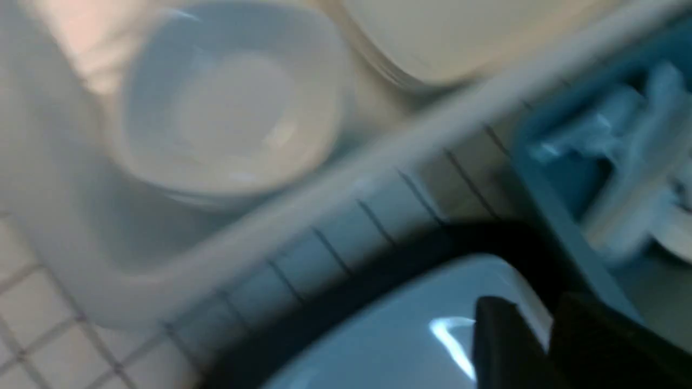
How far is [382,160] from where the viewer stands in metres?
0.241

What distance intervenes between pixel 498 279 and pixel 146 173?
254 mm

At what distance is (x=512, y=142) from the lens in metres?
0.315

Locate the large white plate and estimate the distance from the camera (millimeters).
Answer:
(389, 340), 357 millimeters

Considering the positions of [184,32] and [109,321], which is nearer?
[109,321]

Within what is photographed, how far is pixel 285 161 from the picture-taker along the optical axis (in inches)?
11.62

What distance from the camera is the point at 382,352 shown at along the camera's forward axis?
356 mm

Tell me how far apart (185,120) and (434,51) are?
0.178 meters

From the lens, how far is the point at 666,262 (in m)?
0.401

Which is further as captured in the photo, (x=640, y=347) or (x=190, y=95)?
(x=190, y=95)

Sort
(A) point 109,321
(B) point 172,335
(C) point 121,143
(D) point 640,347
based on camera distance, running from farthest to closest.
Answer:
(B) point 172,335 > (C) point 121,143 > (A) point 109,321 > (D) point 640,347

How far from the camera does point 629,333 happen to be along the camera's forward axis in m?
0.089

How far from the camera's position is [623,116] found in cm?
39.0

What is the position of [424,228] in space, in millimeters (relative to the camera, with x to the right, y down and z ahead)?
(52, 19, 377)

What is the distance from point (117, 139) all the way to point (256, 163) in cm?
7.6

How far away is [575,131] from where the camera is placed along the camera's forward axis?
15.31 inches

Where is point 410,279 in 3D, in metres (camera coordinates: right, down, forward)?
(0.040, 0.056, 0.364)

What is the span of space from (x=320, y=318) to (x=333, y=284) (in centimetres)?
2.6
